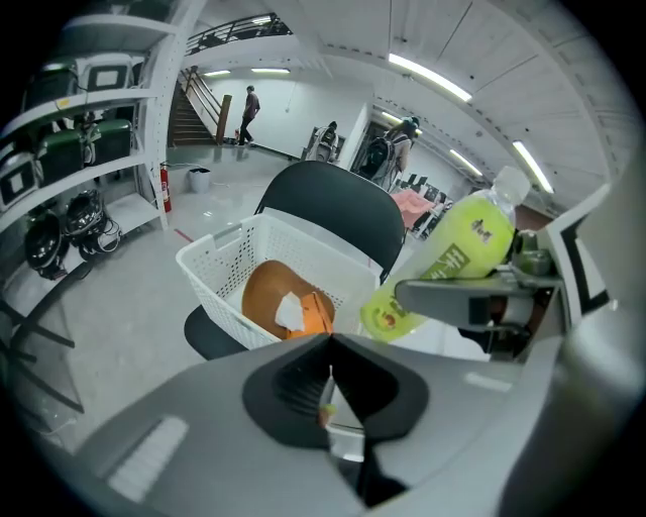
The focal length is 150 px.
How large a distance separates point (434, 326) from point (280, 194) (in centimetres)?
80.5

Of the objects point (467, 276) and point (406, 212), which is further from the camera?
point (406, 212)

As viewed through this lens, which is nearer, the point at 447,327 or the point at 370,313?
the point at 370,313

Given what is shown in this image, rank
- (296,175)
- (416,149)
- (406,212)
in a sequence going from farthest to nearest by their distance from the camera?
(416,149)
(406,212)
(296,175)

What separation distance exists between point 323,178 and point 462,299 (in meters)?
0.428

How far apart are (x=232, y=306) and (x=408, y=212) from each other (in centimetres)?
233.0

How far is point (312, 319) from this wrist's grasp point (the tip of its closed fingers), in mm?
187

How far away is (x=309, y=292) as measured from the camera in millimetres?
423

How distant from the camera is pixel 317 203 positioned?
1.381ft

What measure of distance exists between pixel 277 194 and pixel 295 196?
0.186 feet

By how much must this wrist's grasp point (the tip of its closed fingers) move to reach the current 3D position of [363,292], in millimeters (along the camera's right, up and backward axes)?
(80, -30, -254)

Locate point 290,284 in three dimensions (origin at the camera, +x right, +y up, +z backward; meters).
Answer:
(-0.107, -0.073, -0.420)

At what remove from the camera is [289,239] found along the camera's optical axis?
0.391m

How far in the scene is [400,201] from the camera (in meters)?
2.432

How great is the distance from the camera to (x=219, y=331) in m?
0.304

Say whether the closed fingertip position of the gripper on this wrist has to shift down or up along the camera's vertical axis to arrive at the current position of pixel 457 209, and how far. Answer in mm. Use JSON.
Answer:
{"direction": "up", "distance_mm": 94}

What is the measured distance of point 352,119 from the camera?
2.891 meters

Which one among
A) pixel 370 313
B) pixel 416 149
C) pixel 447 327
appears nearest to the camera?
pixel 370 313

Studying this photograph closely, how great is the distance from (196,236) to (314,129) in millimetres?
3840

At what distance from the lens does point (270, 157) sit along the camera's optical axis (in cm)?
337.6

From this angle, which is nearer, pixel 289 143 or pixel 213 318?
pixel 213 318

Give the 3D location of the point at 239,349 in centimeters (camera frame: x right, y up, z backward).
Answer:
(-20.6, -21.3, -29.4)

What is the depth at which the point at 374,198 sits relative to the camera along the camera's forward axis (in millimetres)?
397

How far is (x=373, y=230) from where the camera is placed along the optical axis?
40.7 centimetres

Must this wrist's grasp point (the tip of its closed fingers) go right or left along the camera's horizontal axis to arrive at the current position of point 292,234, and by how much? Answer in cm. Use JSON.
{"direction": "left", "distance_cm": 10.0}

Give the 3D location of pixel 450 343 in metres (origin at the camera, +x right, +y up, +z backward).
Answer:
(0.547, -0.382, -0.517)

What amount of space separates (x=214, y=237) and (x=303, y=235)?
0.199 meters
